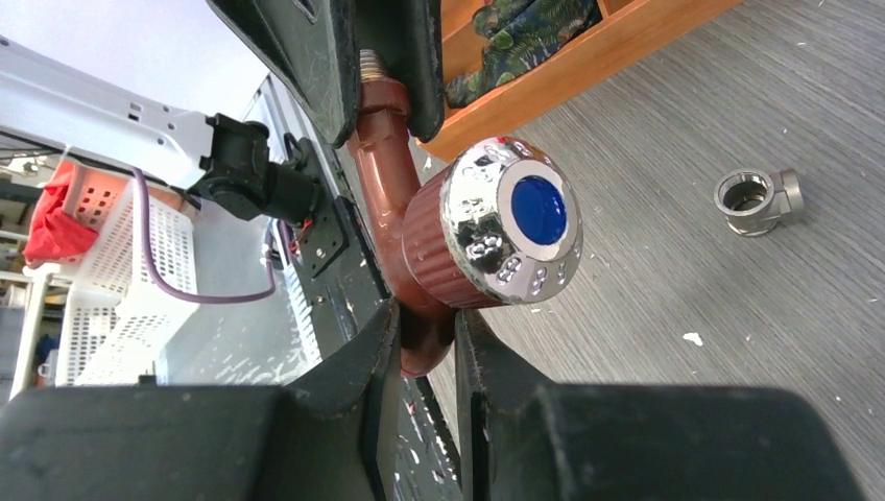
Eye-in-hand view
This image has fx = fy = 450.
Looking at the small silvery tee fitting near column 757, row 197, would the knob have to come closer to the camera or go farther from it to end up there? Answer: farther
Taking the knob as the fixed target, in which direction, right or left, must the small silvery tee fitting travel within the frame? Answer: left
